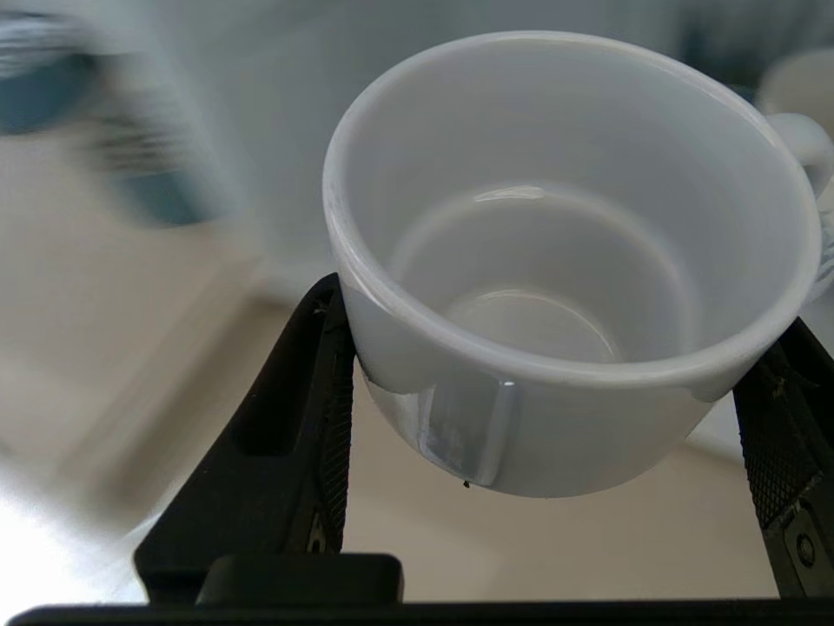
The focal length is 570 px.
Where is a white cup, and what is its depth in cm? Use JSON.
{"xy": [572, 214], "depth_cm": 13.1}
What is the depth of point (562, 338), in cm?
13.1
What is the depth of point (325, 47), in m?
0.30
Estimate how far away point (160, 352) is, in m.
0.36
